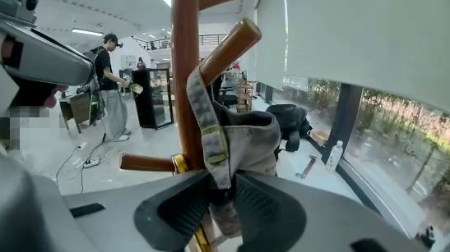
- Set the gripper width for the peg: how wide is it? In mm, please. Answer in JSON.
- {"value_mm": 17}
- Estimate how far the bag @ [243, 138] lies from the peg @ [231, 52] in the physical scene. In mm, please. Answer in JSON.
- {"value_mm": 63}
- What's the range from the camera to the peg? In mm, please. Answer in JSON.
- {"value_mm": 84}
